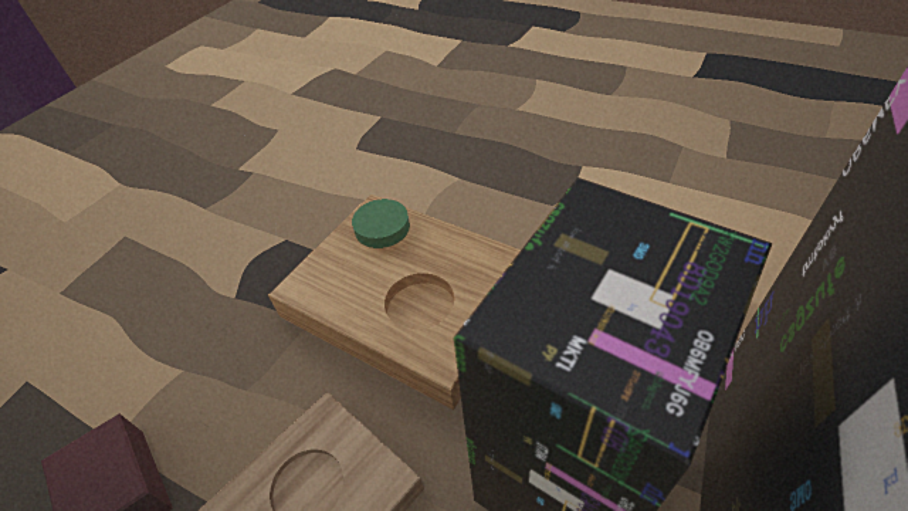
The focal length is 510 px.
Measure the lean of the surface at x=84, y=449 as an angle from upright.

approximately 90 degrees

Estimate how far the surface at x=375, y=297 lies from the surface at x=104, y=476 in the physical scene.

approximately 12.6cm

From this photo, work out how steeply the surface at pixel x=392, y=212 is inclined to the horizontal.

approximately 0 degrees

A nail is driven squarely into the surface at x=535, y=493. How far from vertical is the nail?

approximately 90 degrees

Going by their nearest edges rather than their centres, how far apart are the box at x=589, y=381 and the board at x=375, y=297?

approximately 2.8cm

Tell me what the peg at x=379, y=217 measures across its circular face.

approximately 3.0cm

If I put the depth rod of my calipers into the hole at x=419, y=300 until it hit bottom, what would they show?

approximately 0.8cm

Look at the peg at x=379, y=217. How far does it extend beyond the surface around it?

approximately 0.8cm

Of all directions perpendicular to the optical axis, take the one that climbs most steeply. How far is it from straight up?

approximately 48 degrees

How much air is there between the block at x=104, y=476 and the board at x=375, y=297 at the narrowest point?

approximately 7.7cm

